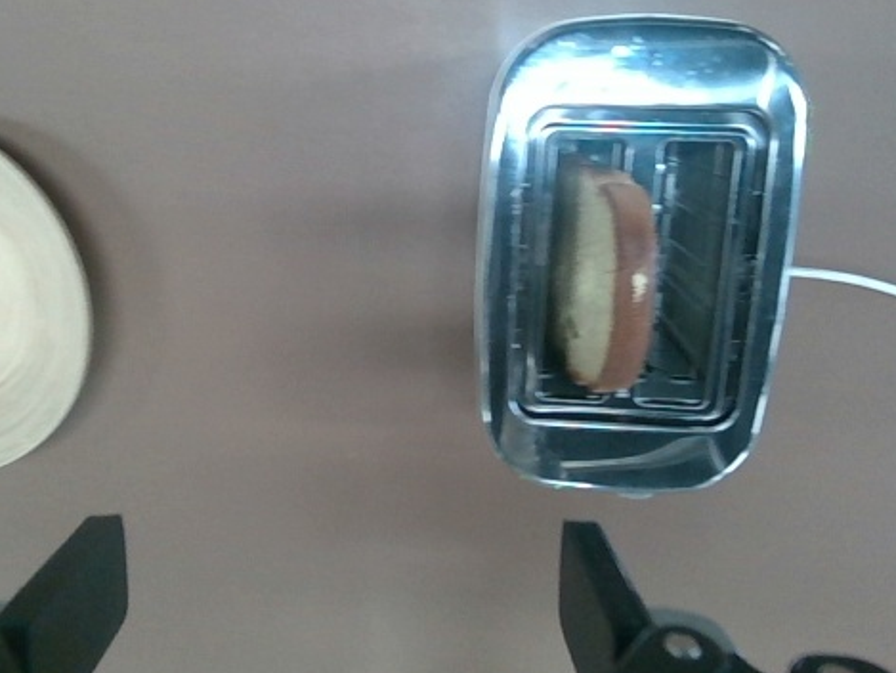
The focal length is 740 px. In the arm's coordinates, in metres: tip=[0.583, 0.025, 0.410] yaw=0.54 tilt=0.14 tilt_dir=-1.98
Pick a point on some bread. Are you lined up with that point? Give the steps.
Bread: pixel (606, 276)
Where the gripper would land: (444, 239)
Gap right in the picture ≈ 0.086 m
Gap up in the picture ≈ 0.019 m, after correcting for the viewing angle (in raw pixels, the point is below the landing spot)
Picture right, in the arm's axes = (cos(yaw), sin(yaw)) = (cos(0.54), sin(0.54)) = (0.858, 0.514)
Picture up, in the arm's axes = (-sin(yaw), cos(yaw)) = (-0.514, 0.858)
Move = gap right × picture right + gap up × picture up = 0.086 × (0.858, 0.514) + 0.019 × (-0.514, 0.858) = (0.064, 0.061) m
Target = tip + move = (0.583, 0.025) + (0.064, 0.061) = (0.647, 0.086) m
Distance to move = √(0.064² + 0.061²) = 0.088 m
Lined up (within 0.02 m)? 0.088 ≥ 0.02, so no
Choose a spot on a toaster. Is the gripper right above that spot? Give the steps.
Toaster: pixel (700, 266)
Where the gripper would land: (444, 239)
Gap right in the picture ≈ 0.149 m
Gap up in the picture ≈ 0.009 m, after correcting for the viewing angle (in raw pixels, the point is below the landing spot)
Picture right, in the arm's axes = (cos(yaw), sin(yaw)) = (cos(0.54), sin(0.54)) = (0.858, 0.514)
Picture up, in the arm's axes = (-sin(yaw), cos(yaw)) = (-0.514, 0.858)
Move = gap right × picture right + gap up × picture up = 0.149 × (0.858, 0.514) + 0.009 × (-0.514, 0.858) = (0.123, 0.084) m
Target = tip + move = (0.583, 0.025) + (0.123, 0.084) = (0.706, 0.109) m
Distance to move = √(0.123² + 0.084²) = 0.149 m
Lined up (within 0.02 m)? 0.149 ≥ 0.02, so no
